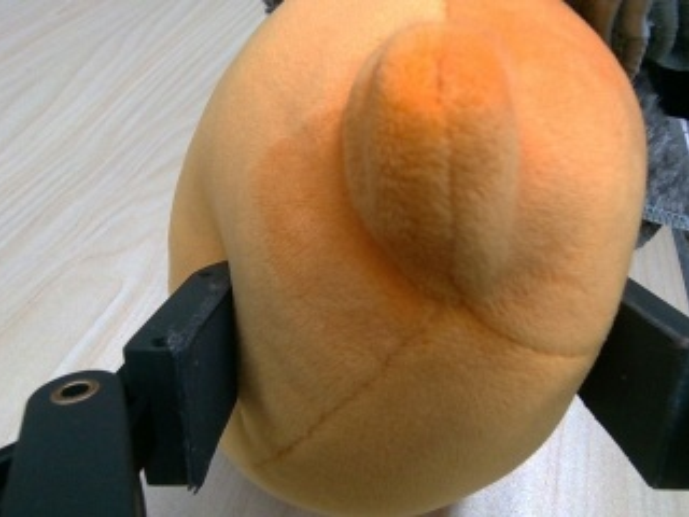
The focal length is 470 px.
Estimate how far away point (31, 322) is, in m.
0.177
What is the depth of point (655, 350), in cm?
7.0
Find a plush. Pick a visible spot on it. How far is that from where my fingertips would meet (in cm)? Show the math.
Where the fingertips would meet: at (401, 289), depth ≈ 11.4 cm
Plush: at (410, 192), depth ≈ 5.8 cm
Forward = object depth − fingertip depth = 5.8 − 11.4 = -5.6 cm
Right of the fingertips ≈ -0.4 cm
Down from the fingertips ≈ -1.6 cm
Straight-line distance = √(forward² + right² + down²) = √((-5.6)² + (-0.4)² + (-1.6)²) = 5.8 cm
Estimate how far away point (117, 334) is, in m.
0.175
